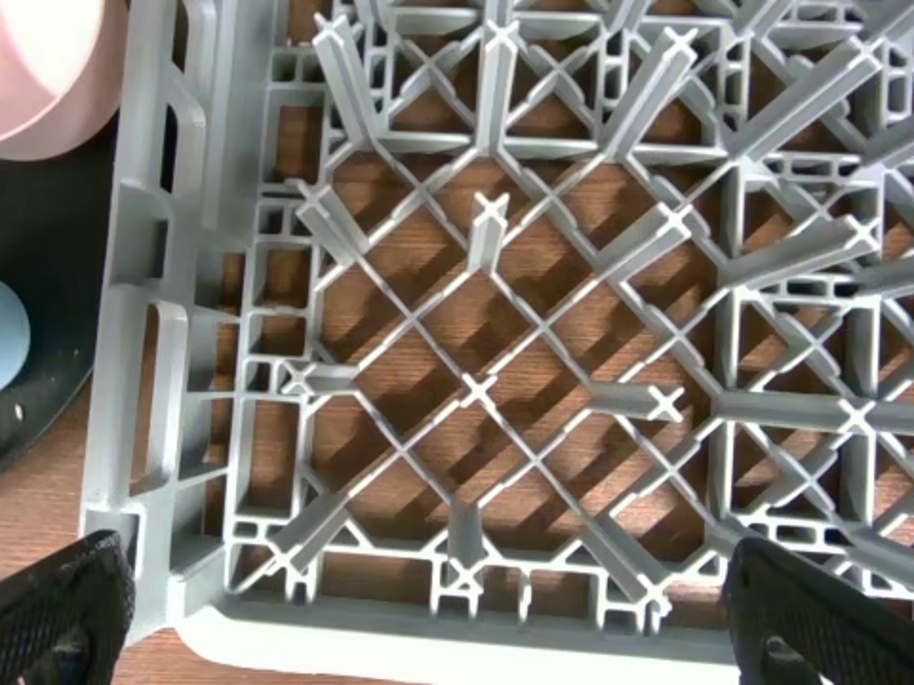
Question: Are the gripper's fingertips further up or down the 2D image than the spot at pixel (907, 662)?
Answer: up

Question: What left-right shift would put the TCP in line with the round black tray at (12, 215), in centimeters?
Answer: 19 cm left

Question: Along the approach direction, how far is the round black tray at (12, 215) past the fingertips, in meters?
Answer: about 0.21 m

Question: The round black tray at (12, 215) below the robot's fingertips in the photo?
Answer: no

